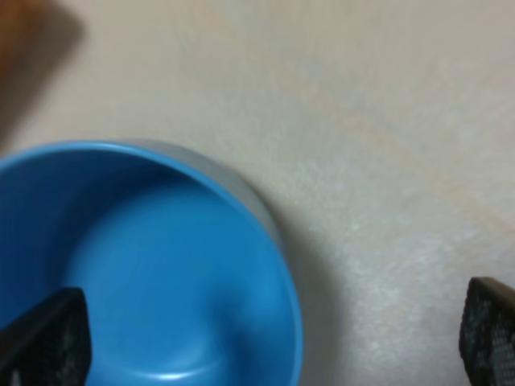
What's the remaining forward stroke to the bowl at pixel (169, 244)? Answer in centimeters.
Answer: The bowl at pixel (169, 244): 7.1cm.
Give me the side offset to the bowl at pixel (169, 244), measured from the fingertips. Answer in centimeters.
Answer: Roughly 3.8cm to the left.
